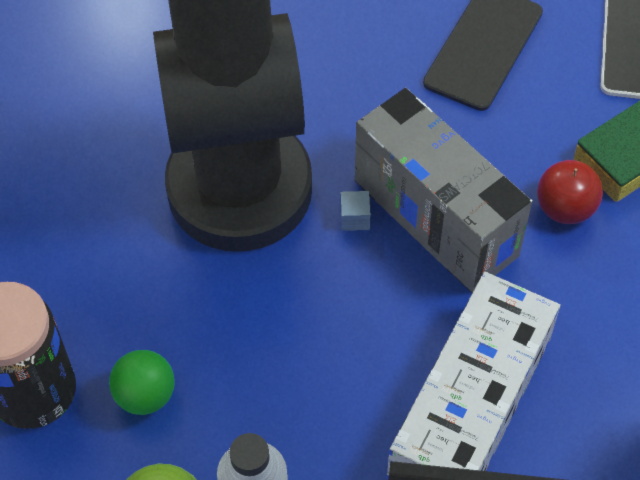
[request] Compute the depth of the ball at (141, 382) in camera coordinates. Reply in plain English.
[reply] 1.179 m or so.
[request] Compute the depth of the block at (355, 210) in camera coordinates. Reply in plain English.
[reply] 1.298 m or so.
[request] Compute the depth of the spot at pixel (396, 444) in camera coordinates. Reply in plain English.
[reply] 1.132 m or so.
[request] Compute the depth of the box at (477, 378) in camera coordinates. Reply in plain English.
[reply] 1.163 m or so.
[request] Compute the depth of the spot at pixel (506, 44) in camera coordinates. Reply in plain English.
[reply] 1.423 m or so.
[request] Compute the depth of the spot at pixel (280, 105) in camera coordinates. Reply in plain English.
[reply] 1.153 m or so.
